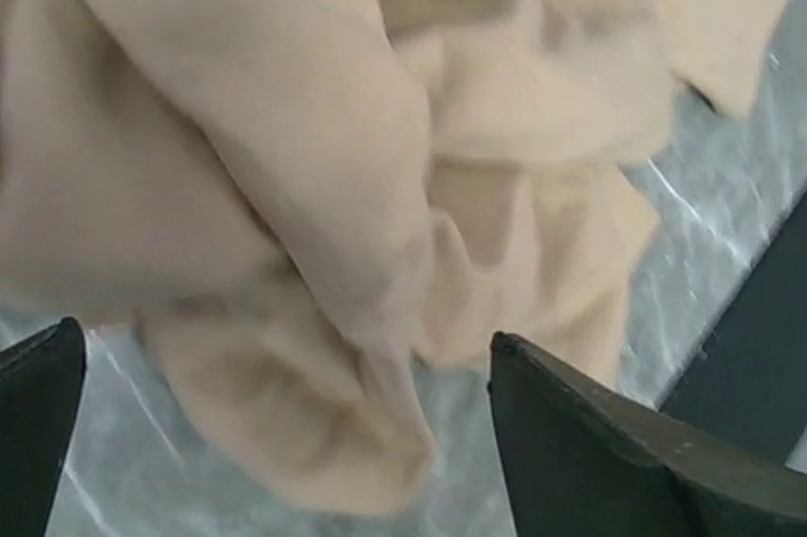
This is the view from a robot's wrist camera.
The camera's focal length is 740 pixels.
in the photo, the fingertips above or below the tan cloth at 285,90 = below
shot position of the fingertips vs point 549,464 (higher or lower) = higher
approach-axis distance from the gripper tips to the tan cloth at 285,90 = 0.054 meters
